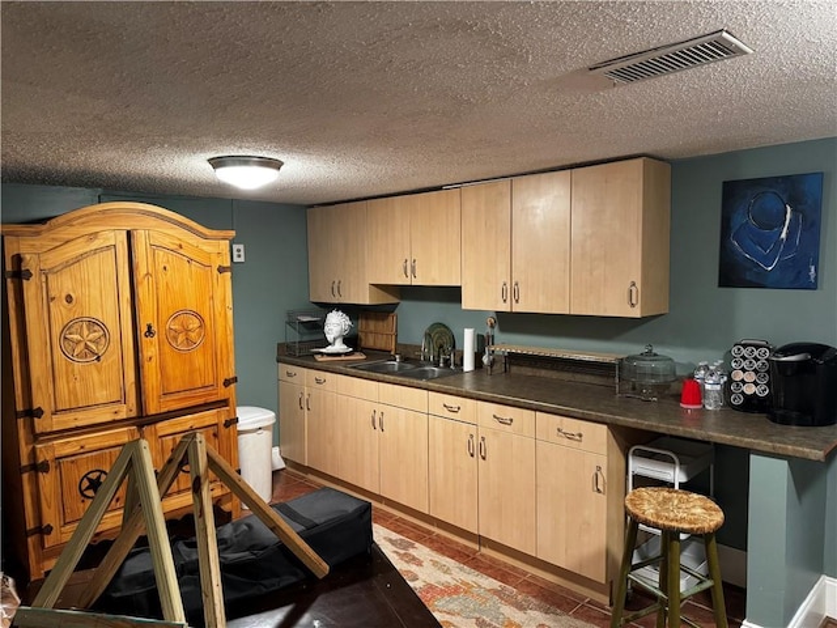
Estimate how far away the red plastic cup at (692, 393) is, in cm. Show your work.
Endpoints: (691, 377), (691, 409)
Physical size ~ 15.6 cm
Size in the image = 409 - 377 = 32 px
Focal length ~ 570 px
Depth = focal length * physical size / size in the image = 570 * 15.6 / 32 = 277.9 cm
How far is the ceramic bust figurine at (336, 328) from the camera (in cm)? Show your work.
Endpoints: (337, 309), (337, 352)
Physical size ~ 34.7 cm
Size in the image = 352 - 309 = 43 px
Depth = focal length * physical size / size in the image = 570 * 34.7 / 43 = 460.0 cm
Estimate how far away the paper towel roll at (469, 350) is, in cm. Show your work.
Endpoints: (469, 328), (469, 371)
Physical size ~ 29.7 cm
Size in the image = 371 - 328 = 43 px
Depth = focal length * physical size / size in the image = 570 * 29.7 / 43 = 393.7 cm
